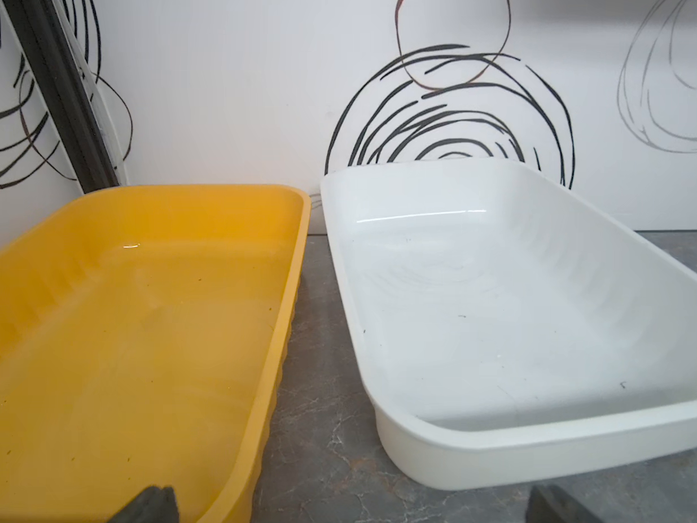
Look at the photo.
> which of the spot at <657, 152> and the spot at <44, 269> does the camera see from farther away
the spot at <657, 152>
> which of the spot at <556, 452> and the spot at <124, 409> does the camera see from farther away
the spot at <124, 409>
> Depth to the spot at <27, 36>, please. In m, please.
around 0.387 meters
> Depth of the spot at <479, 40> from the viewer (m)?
around 0.426 meters
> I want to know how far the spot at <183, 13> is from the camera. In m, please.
around 0.419 meters
